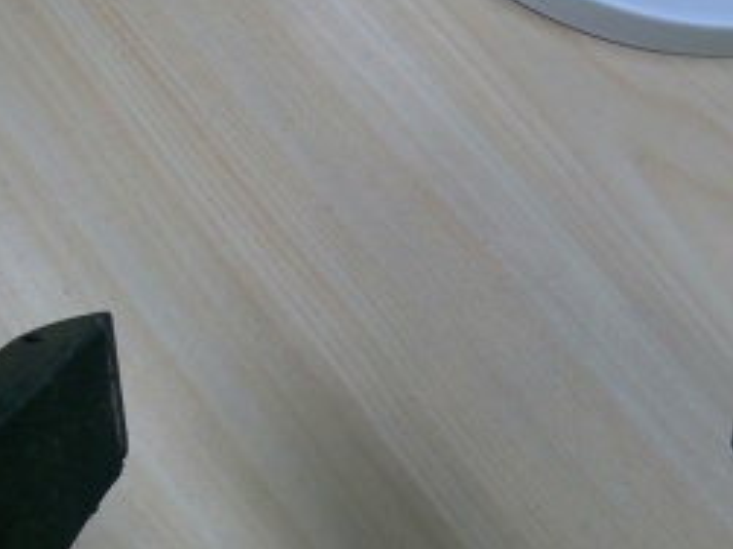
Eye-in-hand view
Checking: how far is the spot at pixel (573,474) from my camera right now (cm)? 15.5cm
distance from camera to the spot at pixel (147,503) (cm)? 14.9cm
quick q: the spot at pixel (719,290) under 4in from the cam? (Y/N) N
